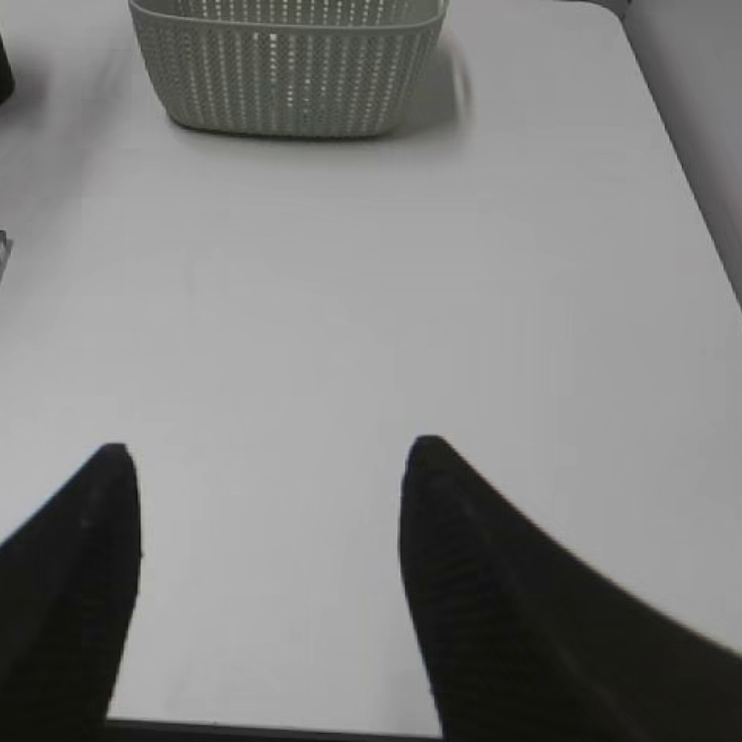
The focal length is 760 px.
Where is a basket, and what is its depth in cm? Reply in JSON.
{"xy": [274, 68], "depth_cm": 45.9}
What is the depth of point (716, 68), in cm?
51.3
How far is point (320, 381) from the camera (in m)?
0.390
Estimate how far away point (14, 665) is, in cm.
6.5
